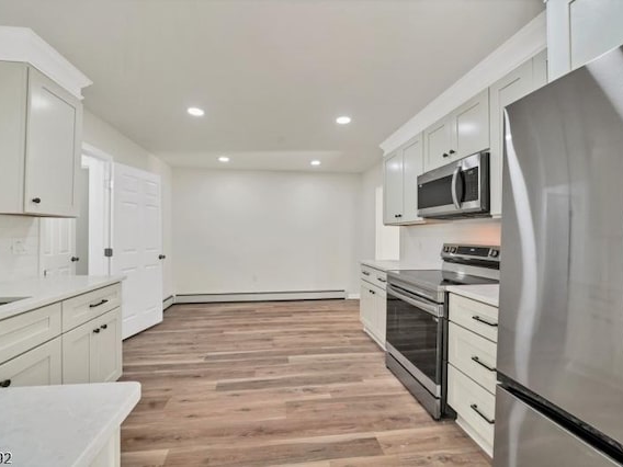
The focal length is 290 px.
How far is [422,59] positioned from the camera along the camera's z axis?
1981 millimetres

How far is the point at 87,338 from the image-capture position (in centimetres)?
184

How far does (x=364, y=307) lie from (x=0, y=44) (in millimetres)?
3784

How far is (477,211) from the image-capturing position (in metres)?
2.06

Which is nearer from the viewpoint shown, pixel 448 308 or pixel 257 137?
pixel 448 308

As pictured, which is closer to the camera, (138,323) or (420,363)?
(420,363)

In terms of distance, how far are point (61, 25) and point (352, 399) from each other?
3.08 meters

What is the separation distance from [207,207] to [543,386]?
5071 mm

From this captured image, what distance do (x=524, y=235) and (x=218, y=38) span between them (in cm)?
190

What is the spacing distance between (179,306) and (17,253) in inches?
122

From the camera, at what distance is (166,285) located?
4730 millimetres

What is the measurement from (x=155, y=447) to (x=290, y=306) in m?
3.36

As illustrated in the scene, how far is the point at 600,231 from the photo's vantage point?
820mm

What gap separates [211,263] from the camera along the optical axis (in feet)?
17.1

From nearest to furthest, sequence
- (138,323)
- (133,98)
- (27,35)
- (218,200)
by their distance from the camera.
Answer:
(27,35), (133,98), (138,323), (218,200)

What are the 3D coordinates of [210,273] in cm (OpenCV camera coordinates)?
(-185, 73, 520)

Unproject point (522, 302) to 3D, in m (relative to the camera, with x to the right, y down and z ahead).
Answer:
(0.76, 0.25, 1.07)

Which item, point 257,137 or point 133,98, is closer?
point 133,98

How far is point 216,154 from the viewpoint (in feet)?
13.9

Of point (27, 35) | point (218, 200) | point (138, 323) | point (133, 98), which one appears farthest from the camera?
point (218, 200)

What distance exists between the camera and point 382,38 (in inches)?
69.3

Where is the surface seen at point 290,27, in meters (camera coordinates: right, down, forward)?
(-0.13, -1.18, 1.65)

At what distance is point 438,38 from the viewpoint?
1.78m
